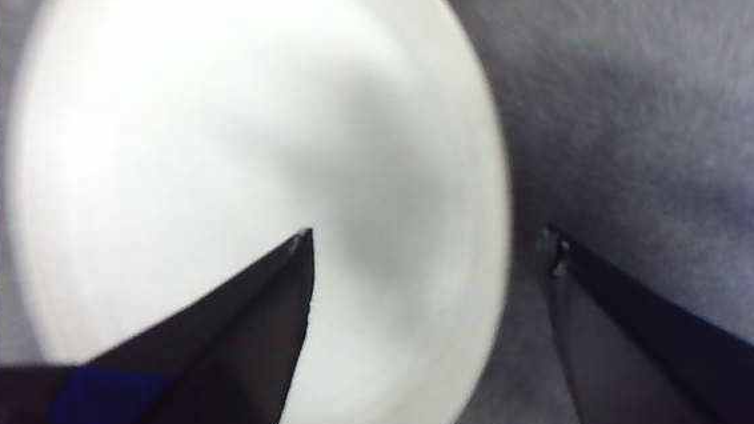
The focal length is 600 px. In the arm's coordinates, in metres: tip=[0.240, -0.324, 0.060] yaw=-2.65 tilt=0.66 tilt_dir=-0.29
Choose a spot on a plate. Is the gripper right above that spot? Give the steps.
Plate: pixel (233, 139)
Where the gripper would land: (484, 235)
Offset right in the picture ≈ -0.098 m
Offset up in the picture ≈ 0.030 m
Picture right, in the arm's axes = (cos(yaw), sin(yaw)) = (cos(-2.65), sin(-2.65)) = (-0.882, -0.472)
Picture up, in the arm's axes = (-sin(yaw), cos(yaw)) = (0.472, -0.882)
Move = offset right × picture right + offset up × picture up = -0.098 × (-0.882, -0.472) + 0.030 × (0.472, -0.882) = (0.101, 0.020) m
Target = tip + move = (0.240, -0.324) + (0.101, 0.020) = (0.341, -0.304) m
Length of the move = √(0.101² + 0.020²) = 0.103 m
Lined up (within 0.02 m)? 0.103 ≥ 0.02, so no
